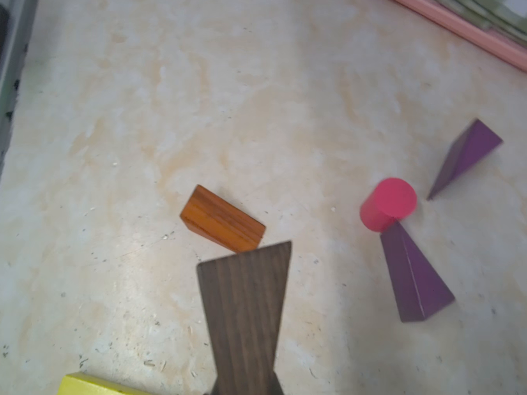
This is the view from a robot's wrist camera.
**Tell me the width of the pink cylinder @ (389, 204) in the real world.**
around 2.7 cm

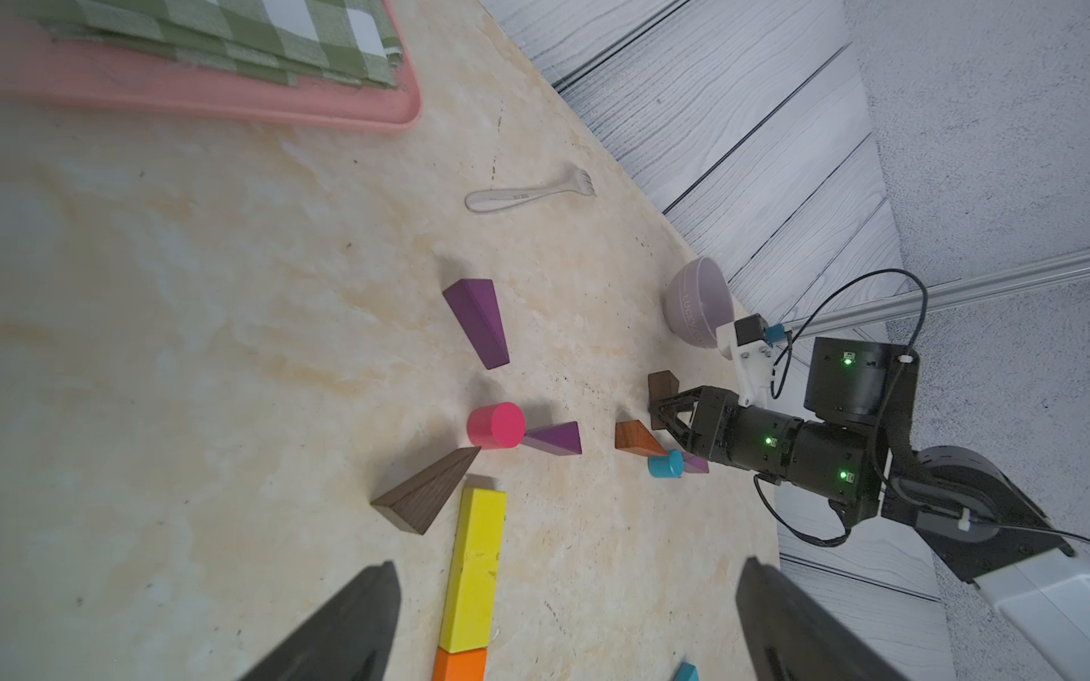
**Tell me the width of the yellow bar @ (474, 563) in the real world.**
around 3.1 cm

